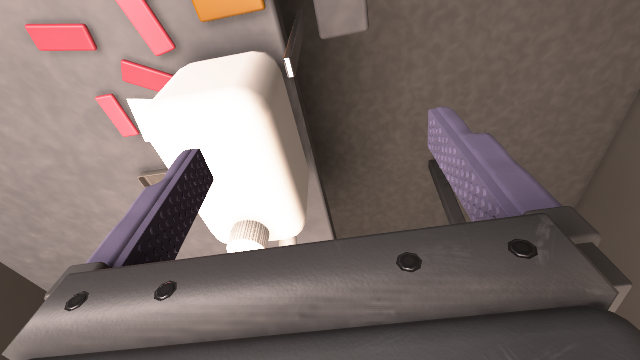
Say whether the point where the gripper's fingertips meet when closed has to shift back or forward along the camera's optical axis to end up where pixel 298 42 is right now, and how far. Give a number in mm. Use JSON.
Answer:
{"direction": "forward", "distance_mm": 281}

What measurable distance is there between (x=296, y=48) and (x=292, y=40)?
0.011 m

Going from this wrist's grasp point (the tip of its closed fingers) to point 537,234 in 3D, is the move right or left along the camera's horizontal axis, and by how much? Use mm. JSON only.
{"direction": "right", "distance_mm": 45}

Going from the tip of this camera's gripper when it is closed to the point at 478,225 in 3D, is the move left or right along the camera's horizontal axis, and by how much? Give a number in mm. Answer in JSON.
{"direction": "right", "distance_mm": 36}

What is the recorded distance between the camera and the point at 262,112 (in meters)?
0.473

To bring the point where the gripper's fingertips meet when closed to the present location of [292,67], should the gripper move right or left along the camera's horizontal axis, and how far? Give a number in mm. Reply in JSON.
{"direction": "left", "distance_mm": 30}

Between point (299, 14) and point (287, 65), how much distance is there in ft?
0.613

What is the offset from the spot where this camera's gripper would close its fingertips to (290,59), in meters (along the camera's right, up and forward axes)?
(-0.032, 0.126, 0.210)

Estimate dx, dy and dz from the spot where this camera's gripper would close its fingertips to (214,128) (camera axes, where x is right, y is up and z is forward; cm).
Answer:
(-15.8, 6.2, 31.5)

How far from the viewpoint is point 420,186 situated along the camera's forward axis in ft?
6.050

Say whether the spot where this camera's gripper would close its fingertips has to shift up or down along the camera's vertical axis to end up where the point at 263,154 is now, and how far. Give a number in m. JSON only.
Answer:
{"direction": "up", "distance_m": 0.026}

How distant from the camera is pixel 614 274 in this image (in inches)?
2.48

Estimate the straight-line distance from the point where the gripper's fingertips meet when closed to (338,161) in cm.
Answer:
158.3

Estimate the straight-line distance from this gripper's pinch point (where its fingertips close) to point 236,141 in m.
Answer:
0.354

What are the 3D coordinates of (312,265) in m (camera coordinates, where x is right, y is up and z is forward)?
(-0.002, -0.017, 0.062)

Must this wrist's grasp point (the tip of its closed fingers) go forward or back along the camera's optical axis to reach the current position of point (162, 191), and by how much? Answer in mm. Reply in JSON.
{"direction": "back", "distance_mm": 29}

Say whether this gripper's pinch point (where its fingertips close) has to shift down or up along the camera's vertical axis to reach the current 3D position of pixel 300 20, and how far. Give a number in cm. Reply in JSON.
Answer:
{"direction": "up", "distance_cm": 23.5}

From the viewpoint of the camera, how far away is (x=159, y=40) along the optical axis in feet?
1.962

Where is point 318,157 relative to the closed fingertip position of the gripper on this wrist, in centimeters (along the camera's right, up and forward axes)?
(-0.5, 11.0, 156.0)
